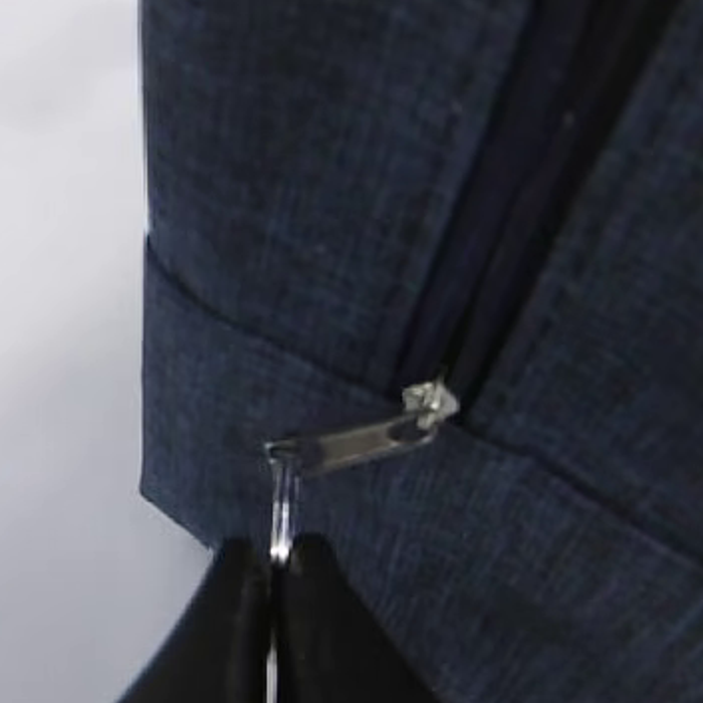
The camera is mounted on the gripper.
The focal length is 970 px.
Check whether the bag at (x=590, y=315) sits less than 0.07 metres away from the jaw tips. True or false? True.
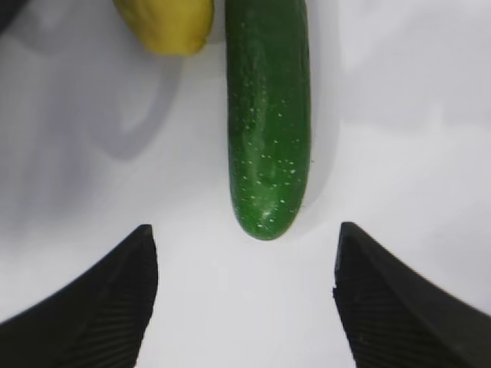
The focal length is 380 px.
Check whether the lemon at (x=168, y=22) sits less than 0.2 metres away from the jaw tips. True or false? True.
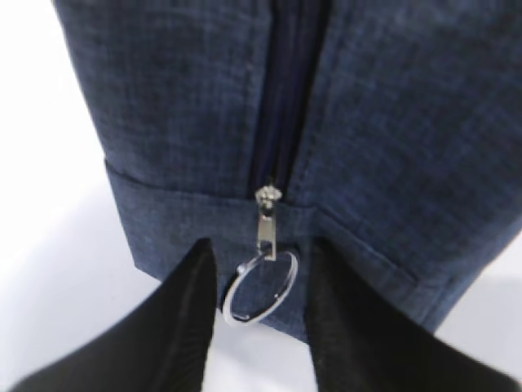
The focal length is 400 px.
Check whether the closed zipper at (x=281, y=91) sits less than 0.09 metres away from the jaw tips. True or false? True.
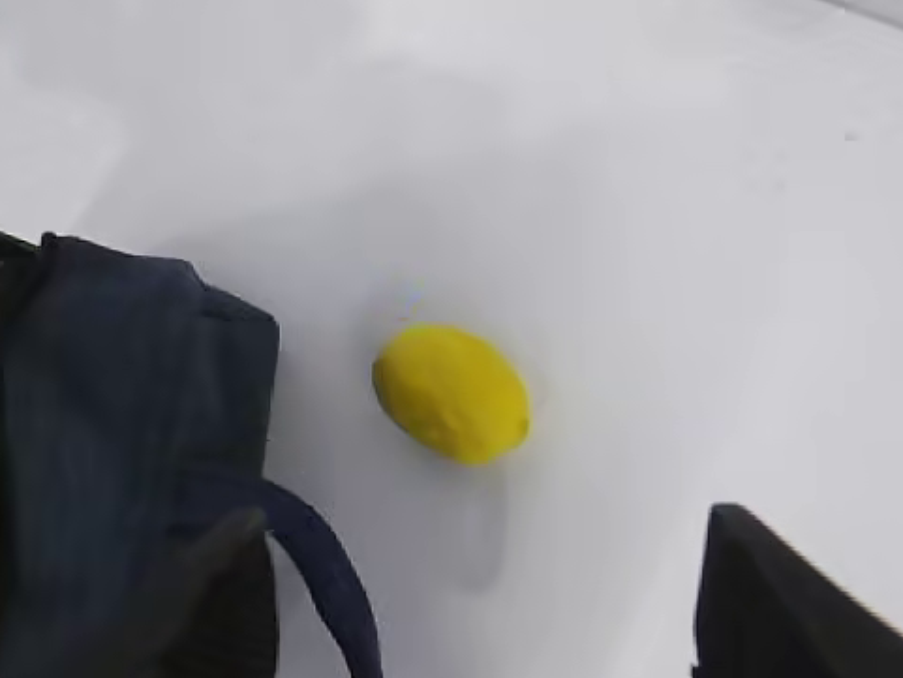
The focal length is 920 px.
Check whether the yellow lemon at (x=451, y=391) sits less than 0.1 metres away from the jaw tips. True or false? False.
